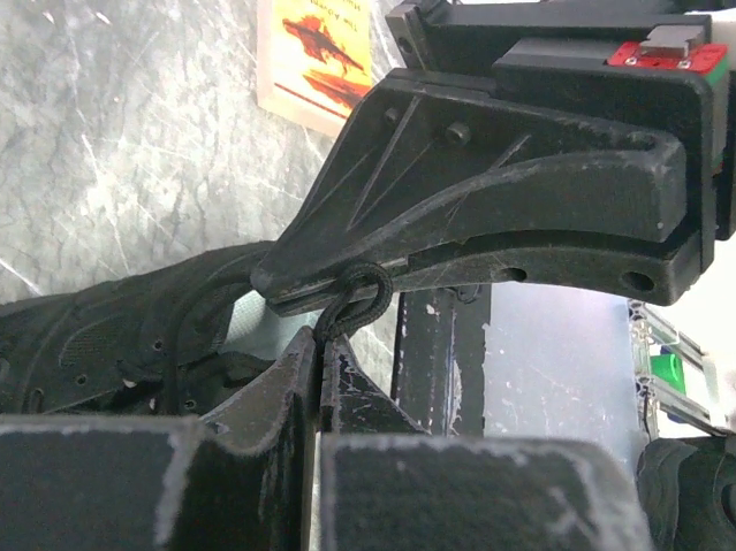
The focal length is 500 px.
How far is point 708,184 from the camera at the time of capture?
10.8 cm

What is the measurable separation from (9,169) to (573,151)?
268mm

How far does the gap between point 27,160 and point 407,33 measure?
21.9 centimetres

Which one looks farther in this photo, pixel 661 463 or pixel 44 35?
pixel 661 463

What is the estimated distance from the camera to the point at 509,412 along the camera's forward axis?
0.503 m

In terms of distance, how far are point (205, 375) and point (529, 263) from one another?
131 mm

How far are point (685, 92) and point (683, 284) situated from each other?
0.050m

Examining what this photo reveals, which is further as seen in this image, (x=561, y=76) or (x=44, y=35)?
(x=44, y=35)

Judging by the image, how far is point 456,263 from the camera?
0.144 meters

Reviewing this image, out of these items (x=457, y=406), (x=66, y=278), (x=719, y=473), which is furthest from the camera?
(x=719, y=473)

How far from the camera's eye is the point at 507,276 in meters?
0.146

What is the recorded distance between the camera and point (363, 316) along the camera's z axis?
0.514 ft

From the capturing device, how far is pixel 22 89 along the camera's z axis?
260 millimetres

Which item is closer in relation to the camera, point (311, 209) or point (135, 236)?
point (311, 209)

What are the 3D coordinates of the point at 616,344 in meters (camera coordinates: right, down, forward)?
(0.361, 0.101, 0.735)

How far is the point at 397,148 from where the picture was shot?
15.3cm

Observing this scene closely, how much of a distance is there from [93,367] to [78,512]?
16.8 centimetres

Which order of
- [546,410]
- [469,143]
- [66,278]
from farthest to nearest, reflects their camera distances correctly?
[546,410]
[66,278]
[469,143]

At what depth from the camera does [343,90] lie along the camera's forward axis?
413mm

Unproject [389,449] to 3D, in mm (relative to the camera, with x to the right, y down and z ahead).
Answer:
(1, 12, 33)

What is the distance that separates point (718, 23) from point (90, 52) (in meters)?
0.316

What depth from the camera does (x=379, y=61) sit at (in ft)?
1.605

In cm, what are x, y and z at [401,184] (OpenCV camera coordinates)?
(1.0, -2.8, 15.3)
